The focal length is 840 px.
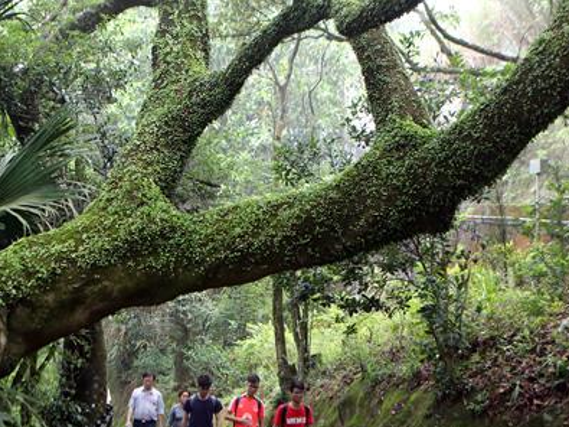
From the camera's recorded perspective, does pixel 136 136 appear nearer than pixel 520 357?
Yes

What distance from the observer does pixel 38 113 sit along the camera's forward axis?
317 inches

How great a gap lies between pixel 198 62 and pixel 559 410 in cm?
446

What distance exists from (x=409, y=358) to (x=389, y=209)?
6.76m

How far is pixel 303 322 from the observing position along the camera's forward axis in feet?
43.9

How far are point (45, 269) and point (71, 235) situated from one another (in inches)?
10.4

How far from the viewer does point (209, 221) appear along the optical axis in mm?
4480

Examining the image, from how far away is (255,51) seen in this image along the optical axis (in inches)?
193

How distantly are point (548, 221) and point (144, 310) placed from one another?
16.7m

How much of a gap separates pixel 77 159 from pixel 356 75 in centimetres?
2623

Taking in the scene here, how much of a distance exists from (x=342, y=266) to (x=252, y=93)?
20463mm

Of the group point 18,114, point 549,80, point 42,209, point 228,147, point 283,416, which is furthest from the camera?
point 228,147

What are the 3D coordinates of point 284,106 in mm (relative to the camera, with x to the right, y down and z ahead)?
(-16, -2574, 19962)

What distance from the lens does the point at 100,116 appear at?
9589 mm

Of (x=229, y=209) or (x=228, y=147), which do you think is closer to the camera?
(x=229, y=209)

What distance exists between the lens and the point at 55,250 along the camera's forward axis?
4231mm

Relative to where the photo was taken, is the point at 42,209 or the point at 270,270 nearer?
the point at 270,270

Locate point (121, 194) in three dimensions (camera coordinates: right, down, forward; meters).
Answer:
(-0.90, -0.11, 4.57)

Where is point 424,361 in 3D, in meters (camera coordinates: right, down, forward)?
(1.63, 1.73, 10.03)

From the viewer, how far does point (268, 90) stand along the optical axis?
2791 cm

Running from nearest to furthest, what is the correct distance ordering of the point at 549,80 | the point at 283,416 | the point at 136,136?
1. the point at 549,80
2. the point at 136,136
3. the point at 283,416

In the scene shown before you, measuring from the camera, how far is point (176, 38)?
567 centimetres

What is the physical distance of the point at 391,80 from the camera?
626cm
